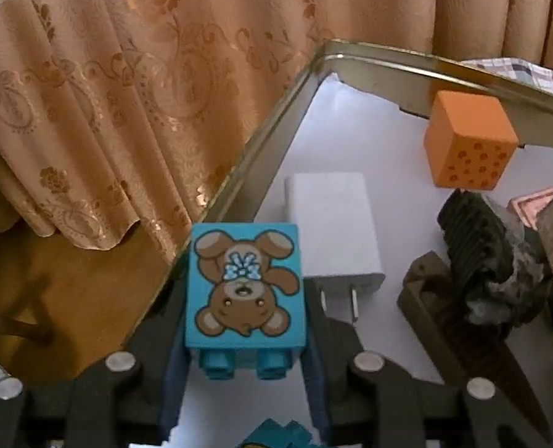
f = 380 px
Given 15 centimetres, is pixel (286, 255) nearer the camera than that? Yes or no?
Yes.

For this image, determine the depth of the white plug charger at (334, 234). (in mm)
Maybe 152 millimetres.

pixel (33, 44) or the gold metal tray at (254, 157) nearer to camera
That would be the gold metal tray at (254, 157).

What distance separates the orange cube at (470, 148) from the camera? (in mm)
About 168 millimetres.

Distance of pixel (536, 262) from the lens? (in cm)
Estimated at 11.5 centimetres.

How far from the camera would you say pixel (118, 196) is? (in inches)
It's about 33.4 inches away.

